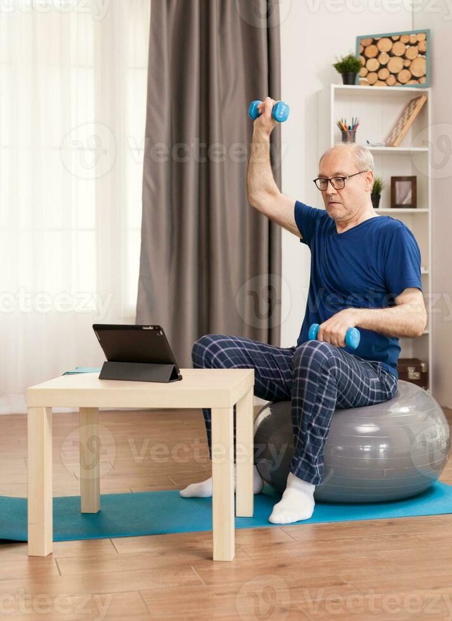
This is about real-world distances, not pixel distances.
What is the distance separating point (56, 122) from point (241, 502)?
2353mm

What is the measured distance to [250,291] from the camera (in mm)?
3711

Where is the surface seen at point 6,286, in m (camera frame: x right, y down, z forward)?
(-1.06, -0.11, 3.54)

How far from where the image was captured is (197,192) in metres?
3.66

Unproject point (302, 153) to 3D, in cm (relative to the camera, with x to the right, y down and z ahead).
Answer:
(40, -82, 385)

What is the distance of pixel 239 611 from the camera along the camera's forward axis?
1.29 metres

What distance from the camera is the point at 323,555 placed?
1.58 metres

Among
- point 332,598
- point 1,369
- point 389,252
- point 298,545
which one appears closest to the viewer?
point 332,598

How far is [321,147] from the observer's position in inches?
152

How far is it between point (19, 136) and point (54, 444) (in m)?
1.55

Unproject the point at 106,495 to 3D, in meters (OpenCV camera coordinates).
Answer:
(-0.34, 0.52, 2.08)

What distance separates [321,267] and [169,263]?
1.62 metres

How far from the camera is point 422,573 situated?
1.47m

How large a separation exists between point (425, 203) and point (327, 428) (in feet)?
7.50

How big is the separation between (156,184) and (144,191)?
0.24 ft

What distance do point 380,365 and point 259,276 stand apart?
69.0 inches

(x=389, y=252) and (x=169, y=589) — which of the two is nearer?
(x=169, y=589)

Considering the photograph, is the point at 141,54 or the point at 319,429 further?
the point at 141,54

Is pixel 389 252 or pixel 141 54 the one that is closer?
pixel 389 252

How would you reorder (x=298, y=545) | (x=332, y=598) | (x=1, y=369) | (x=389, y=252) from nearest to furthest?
(x=332, y=598), (x=298, y=545), (x=389, y=252), (x=1, y=369)

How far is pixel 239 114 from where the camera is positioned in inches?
145

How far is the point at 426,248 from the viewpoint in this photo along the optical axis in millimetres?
3787

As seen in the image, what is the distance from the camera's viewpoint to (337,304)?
2092mm
